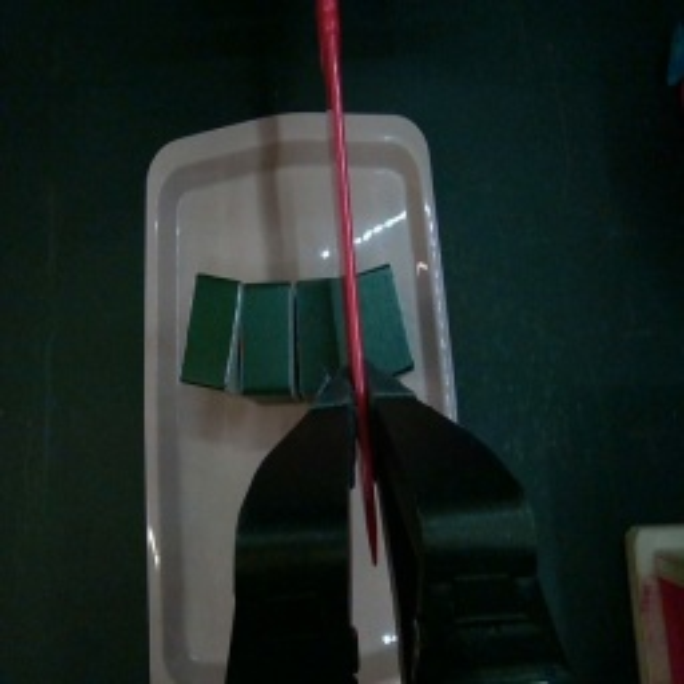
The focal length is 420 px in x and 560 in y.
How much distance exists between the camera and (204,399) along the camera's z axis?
0.21 meters

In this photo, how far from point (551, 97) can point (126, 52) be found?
9.64 inches

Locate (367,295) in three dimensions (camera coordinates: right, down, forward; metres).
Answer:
(0.010, -0.014, 0.178)

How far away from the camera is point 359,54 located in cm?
24.1

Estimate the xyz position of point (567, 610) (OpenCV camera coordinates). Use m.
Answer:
(0.106, 0.096, 0.196)

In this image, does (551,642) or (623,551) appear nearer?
(551,642)

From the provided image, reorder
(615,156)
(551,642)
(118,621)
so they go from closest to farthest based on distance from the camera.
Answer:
(551,642) → (118,621) → (615,156)

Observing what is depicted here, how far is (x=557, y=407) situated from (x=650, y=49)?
6.86 inches

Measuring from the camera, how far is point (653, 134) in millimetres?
237

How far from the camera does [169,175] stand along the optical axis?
21.9 centimetres

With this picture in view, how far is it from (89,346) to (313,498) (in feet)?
0.60

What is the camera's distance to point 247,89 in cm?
23.6

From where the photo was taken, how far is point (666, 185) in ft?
0.76

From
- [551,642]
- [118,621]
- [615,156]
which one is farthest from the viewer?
[615,156]

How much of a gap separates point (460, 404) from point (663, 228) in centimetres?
13.7

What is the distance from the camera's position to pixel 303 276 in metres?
0.22

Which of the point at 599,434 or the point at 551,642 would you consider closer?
the point at 551,642

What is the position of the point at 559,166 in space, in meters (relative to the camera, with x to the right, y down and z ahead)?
(0.120, -0.072, 0.232)

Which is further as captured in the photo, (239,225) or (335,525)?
(239,225)

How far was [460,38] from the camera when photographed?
9.61 inches

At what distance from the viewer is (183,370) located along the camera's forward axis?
6.93 inches

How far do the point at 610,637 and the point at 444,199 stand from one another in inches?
7.07

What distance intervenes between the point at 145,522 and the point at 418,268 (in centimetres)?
16.3
